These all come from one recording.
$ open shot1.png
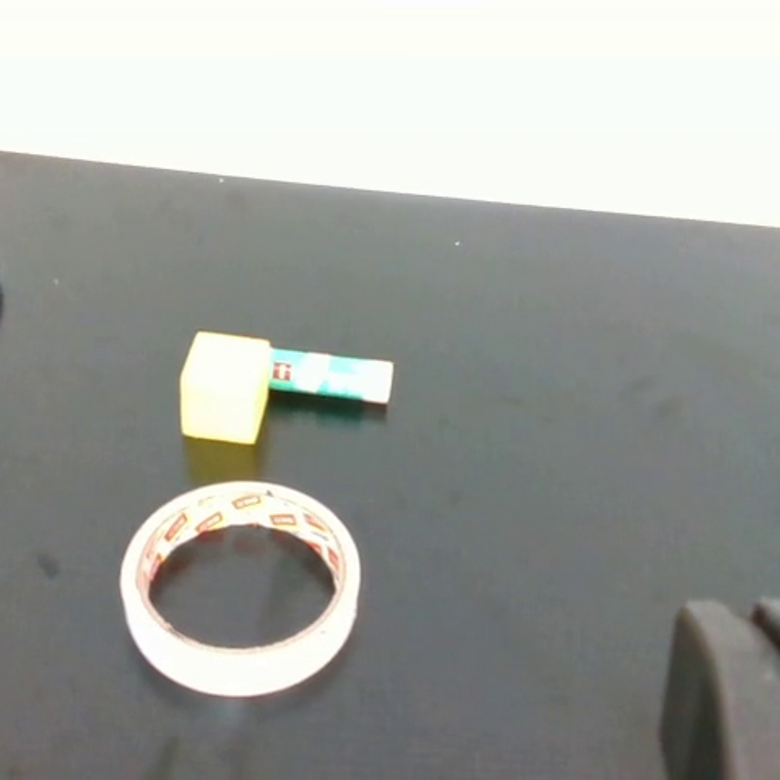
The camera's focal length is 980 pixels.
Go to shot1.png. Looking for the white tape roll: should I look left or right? left
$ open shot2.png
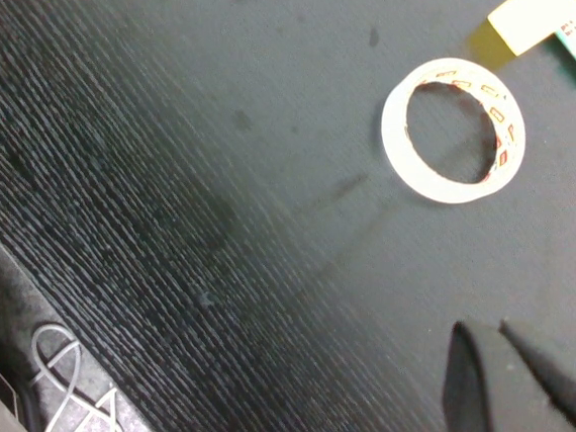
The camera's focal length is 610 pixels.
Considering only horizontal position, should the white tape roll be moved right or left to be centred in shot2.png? left
